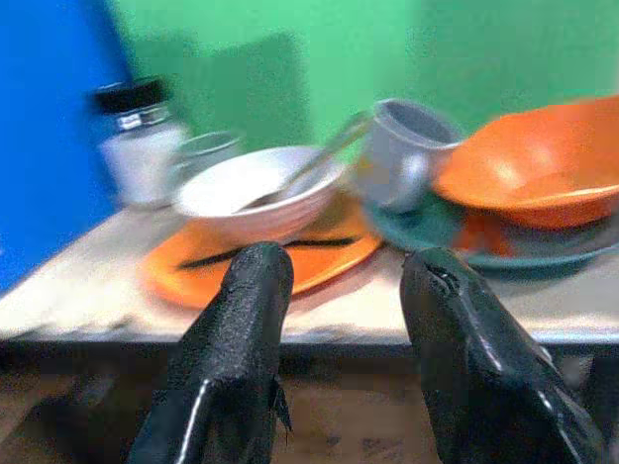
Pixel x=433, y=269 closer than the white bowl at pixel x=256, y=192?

yep

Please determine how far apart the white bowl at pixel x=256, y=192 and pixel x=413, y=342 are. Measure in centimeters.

I'd say 36.2 cm.

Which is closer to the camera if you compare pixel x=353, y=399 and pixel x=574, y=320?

Going with pixel x=574, y=320.

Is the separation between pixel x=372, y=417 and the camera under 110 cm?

yep

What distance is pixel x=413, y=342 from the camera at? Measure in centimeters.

Approximately 9.2 cm.

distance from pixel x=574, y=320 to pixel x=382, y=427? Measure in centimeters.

My estimate is 31.1 cm.

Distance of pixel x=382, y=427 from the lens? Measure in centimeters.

Roughly 50.1 cm from the viewpoint.

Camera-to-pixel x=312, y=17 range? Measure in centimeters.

The camera is 49.0 cm from pixel x=312, y=17.

